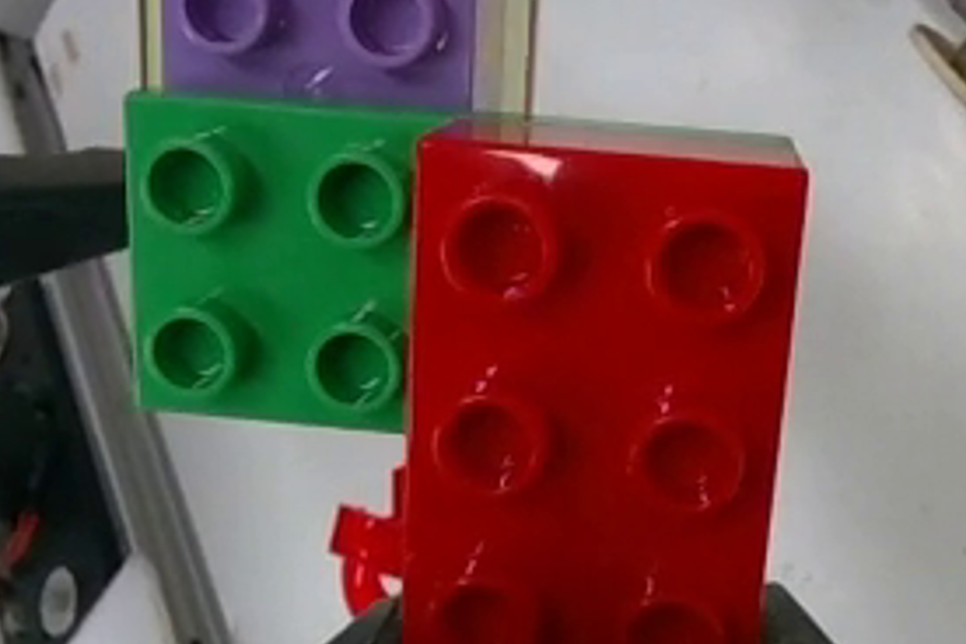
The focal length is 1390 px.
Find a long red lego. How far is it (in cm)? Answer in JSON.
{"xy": [607, 267], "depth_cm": 11.4}
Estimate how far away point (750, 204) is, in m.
0.112
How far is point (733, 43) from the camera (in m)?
0.404
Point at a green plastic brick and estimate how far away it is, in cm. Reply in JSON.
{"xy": [264, 204], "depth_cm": 13.3}
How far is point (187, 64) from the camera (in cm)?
13.6
